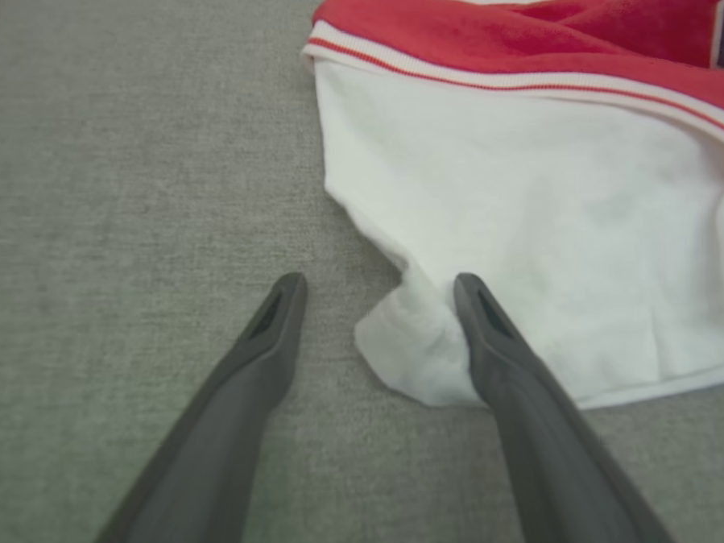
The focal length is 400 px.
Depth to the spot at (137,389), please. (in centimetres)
Approx. 9.1 centimetres

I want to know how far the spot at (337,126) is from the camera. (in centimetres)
Approx. 12.6 centimetres

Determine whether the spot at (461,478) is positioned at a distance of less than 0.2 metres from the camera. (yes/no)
Yes

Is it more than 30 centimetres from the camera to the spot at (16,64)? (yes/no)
No

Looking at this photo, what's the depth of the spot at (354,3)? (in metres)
Approx. 0.144 metres

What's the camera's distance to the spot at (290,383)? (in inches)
Approx. 3.4 inches

